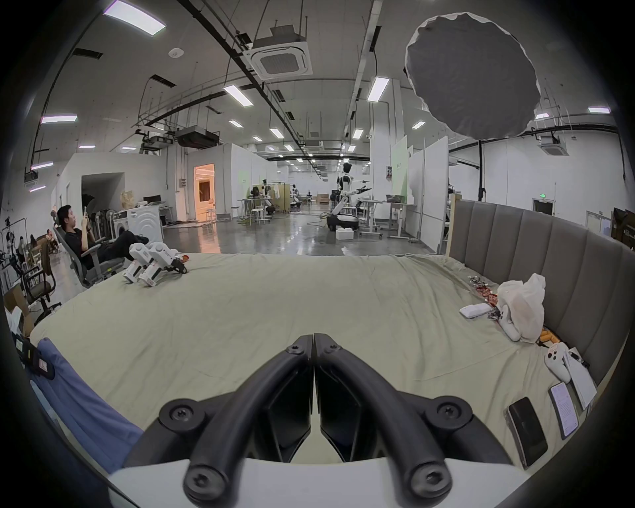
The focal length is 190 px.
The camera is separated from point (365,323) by 46.7 centimeters.
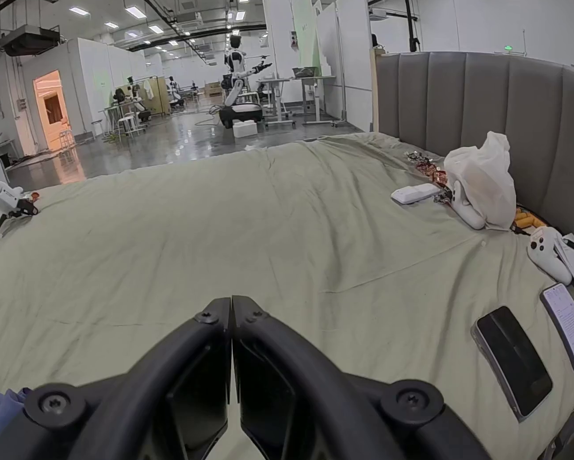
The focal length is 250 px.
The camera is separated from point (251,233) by 48.3 centimeters.
